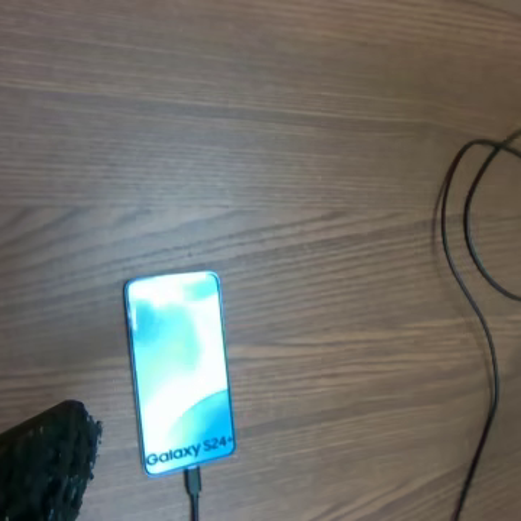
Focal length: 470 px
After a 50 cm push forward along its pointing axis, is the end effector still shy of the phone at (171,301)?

No.

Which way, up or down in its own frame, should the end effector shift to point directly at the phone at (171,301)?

Down.

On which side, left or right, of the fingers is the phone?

left

